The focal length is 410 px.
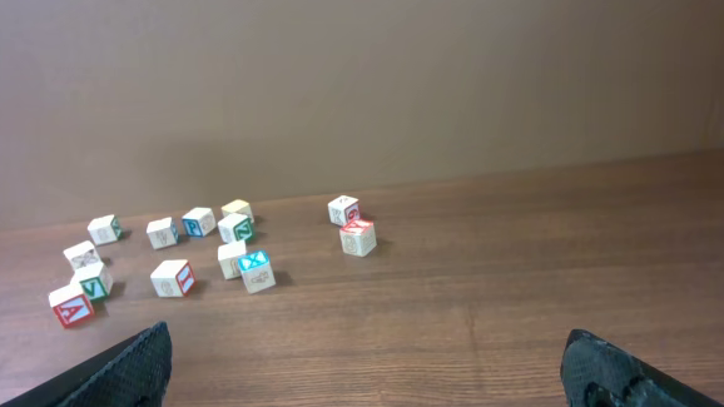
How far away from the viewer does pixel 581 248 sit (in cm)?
41.9

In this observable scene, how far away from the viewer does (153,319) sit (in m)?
0.42

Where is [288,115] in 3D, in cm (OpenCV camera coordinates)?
(-10.6, -12.8, 59.1)

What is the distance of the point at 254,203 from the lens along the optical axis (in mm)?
650

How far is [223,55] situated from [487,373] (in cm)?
50.3

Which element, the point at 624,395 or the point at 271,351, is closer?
the point at 624,395

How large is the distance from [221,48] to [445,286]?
0.43 m

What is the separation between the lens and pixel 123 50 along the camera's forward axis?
0.56 meters

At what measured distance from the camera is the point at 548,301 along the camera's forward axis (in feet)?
1.18

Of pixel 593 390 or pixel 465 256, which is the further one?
pixel 465 256

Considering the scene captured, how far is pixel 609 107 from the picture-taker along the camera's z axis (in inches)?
22.39

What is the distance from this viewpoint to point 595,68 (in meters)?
0.55

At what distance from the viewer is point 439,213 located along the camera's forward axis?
1.749ft

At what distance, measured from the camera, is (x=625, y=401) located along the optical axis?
0.07 metres

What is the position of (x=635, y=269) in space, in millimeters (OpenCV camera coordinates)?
(259, 63, 380)

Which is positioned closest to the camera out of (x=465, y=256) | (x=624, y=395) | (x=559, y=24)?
(x=624, y=395)

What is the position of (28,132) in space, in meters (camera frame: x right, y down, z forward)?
(-0.507, -0.109, 0.616)

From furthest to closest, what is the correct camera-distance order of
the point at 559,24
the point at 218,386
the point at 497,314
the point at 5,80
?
1. the point at 5,80
2. the point at 559,24
3. the point at 497,314
4. the point at 218,386

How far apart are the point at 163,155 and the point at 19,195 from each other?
0.874 ft

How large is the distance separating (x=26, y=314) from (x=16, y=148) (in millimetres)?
314

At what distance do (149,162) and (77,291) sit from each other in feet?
0.84

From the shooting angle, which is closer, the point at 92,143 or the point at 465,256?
the point at 465,256

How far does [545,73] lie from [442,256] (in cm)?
30.7
